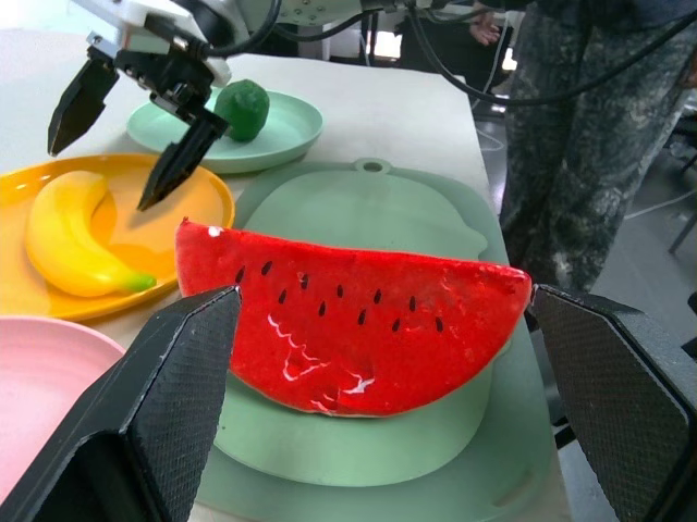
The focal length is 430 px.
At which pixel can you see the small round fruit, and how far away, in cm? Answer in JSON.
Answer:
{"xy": [241, 109], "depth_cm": 41.2}

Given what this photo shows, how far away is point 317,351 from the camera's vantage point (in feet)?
0.631

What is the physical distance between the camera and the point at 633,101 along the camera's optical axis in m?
0.727

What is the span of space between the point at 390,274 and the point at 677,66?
80.2cm

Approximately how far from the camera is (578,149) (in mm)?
817

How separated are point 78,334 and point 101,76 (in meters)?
0.193

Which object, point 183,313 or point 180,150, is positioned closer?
point 183,313

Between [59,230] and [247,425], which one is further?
[59,230]

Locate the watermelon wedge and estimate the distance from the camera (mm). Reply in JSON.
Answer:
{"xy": [350, 331], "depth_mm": 188}

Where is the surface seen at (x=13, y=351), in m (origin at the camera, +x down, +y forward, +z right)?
(0.043, 0.208, -0.165)

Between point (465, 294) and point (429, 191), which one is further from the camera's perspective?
point (429, 191)

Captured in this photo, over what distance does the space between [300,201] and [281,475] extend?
224 millimetres

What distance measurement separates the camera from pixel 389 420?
202mm

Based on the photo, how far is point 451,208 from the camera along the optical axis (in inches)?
14.26

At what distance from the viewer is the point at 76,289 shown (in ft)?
0.811

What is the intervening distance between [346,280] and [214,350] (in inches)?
4.07

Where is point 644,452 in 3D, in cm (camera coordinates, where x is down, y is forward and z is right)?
(2.9, 6.4, 4.5)

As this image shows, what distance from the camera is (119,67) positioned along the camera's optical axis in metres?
0.274

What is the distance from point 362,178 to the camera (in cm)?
39.3
